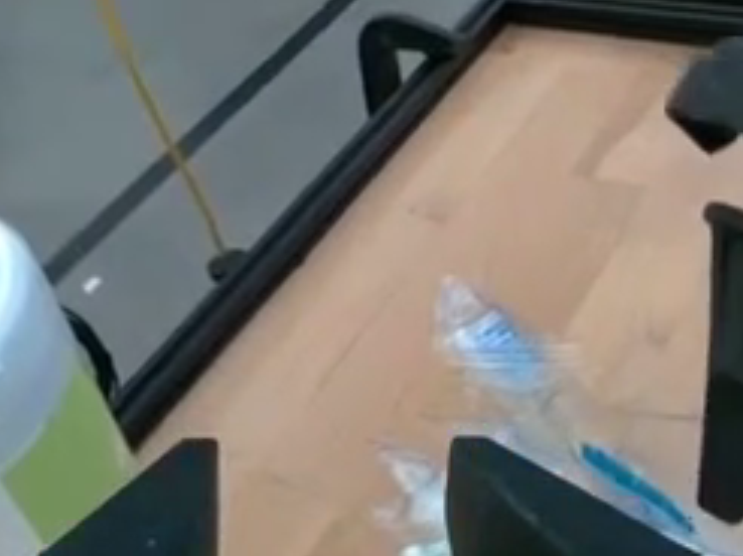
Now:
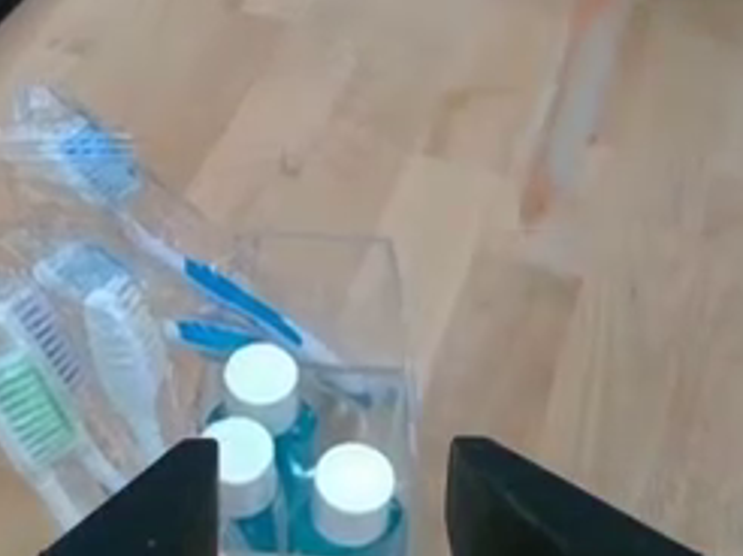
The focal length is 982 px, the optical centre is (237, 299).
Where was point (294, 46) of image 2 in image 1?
[654, 212]
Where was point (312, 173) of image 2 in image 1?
[682, 343]
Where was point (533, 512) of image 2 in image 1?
on the gripper
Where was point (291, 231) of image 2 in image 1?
[662, 403]
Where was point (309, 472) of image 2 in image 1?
out of view
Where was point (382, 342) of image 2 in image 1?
out of view
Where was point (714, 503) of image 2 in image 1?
out of view
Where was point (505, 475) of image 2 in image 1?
on the gripper
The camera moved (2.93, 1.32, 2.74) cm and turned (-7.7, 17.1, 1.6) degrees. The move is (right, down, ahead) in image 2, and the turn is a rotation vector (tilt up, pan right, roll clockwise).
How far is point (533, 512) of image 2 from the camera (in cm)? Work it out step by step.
Same point in image 1: it moves with the camera, so can't triangulate
Depth by eye ≈ 8.4 cm
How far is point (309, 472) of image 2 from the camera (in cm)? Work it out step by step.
Same point in image 1: out of view, so can't triangulate
Depth by eye ≈ 28.7 cm
